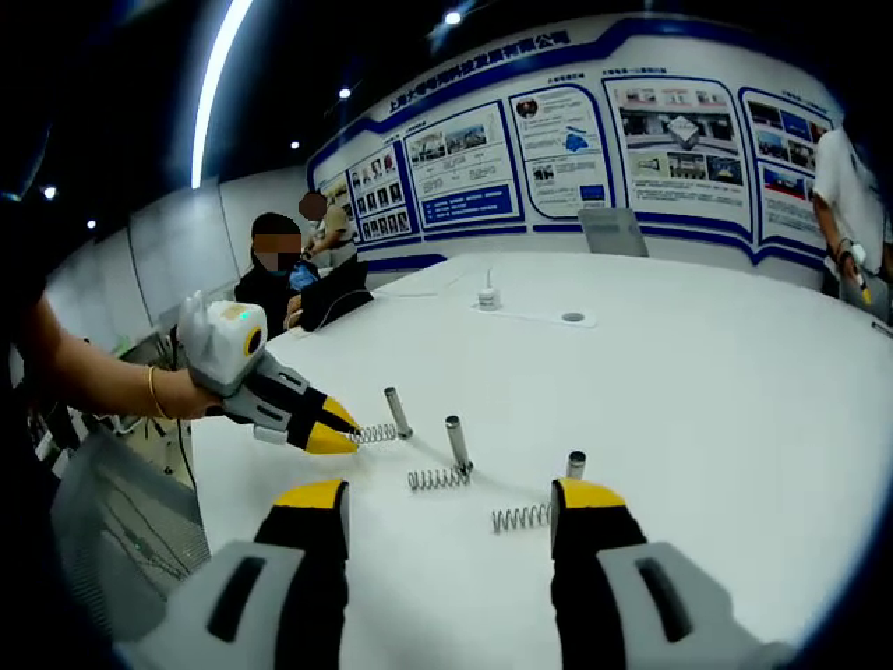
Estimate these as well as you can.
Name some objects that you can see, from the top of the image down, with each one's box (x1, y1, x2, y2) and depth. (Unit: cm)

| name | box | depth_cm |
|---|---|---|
| gray mesh chair | [578, 208, 649, 257] | 120.9 |
| small white bottle | [477, 269, 501, 311] | 55.7 |
| metal cylindrical pin | [384, 387, 413, 440] | 28.9 |
| metal cylindrical pin | [445, 415, 473, 472] | 21.6 |
| metal spring | [347, 424, 398, 445] | 29.6 |
| metal cylindrical pin | [566, 451, 586, 480] | 15.8 |
| metal spring | [407, 466, 470, 491] | 23.5 |
| metal spring | [491, 504, 551, 533] | 18.4 |

